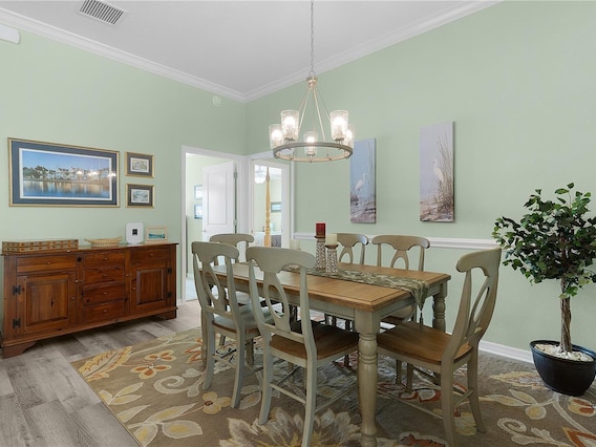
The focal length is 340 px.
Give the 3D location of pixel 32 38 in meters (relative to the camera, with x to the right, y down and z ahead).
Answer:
(-2.63, -1.83, 3.35)

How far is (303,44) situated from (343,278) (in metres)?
2.78

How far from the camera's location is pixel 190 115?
15.0 feet

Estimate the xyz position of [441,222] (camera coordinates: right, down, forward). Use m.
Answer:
(1.39, 0.00, 3.24)

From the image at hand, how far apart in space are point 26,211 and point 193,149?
2000mm

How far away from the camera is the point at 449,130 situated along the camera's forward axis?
3158mm

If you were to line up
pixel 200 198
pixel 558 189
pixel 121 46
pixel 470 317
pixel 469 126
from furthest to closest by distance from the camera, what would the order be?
pixel 200 198 → pixel 121 46 → pixel 469 126 → pixel 558 189 → pixel 470 317

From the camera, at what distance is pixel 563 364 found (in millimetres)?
2215

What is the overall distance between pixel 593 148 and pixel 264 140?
3679 millimetres

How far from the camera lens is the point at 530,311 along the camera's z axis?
277cm

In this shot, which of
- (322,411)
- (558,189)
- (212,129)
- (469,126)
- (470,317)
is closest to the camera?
(470,317)

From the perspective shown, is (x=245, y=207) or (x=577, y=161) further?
(x=245, y=207)

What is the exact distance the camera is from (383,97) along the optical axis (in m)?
3.66

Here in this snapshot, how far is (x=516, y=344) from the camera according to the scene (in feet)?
9.39

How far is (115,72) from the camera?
392cm

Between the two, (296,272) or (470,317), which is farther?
(296,272)

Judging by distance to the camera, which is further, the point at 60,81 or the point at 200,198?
the point at 200,198

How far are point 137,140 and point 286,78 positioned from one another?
82.1 inches

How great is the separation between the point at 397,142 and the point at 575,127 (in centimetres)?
147

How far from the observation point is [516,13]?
2809 mm

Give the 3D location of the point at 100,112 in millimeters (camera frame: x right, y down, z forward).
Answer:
(-2236, -1252, 3815)

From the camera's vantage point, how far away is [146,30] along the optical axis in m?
3.45

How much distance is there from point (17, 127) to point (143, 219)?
149 cm
